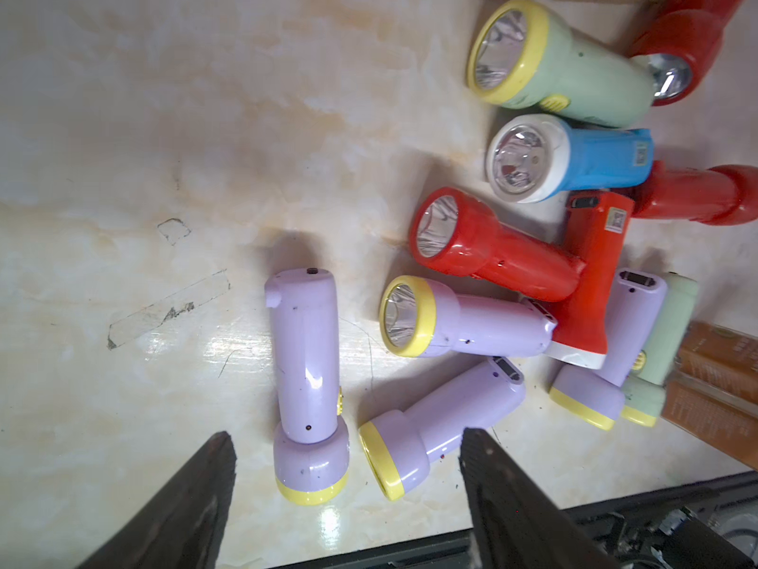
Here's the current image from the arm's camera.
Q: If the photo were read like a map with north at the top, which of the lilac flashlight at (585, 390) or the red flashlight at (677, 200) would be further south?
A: The lilac flashlight
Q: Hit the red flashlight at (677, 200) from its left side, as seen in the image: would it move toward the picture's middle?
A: No
